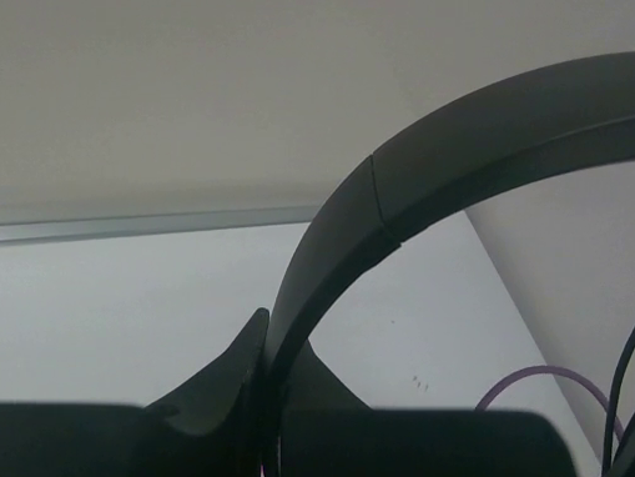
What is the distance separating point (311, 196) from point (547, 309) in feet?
1.572

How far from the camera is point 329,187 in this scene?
814mm

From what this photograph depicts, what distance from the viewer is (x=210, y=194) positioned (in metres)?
0.710

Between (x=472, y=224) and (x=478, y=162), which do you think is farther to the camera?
(x=472, y=224)

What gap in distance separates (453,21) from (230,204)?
391 mm

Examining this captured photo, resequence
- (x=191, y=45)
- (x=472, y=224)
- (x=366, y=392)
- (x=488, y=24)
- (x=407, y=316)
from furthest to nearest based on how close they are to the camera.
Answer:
(x=472, y=224)
(x=407, y=316)
(x=366, y=392)
(x=488, y=24)
(x=191, y=45)

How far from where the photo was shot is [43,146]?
51.3 cm

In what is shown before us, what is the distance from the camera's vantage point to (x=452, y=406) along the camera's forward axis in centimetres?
74.2

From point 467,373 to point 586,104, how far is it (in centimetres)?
78.4

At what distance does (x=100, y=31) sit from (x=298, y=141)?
30.3 centimetres

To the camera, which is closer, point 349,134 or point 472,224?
point 349,134

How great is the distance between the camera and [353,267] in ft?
0.261

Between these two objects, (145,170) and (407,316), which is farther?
(407,316)

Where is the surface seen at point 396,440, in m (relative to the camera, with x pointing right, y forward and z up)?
(0.005, 0.032, -0.013)

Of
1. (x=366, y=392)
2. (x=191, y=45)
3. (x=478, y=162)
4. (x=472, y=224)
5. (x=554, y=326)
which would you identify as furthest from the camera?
(x=472, y=224)

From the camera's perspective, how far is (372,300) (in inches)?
30.88

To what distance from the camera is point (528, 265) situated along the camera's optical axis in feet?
3.046

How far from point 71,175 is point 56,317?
16.9 cm

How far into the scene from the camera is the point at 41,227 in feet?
1.998

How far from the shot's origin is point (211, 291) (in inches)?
26.30

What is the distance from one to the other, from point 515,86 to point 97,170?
23.04 inches

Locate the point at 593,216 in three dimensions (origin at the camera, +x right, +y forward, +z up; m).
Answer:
(0.452, 0.822, 0.035)

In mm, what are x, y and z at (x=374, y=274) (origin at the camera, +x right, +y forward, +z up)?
(94, 816, -59)
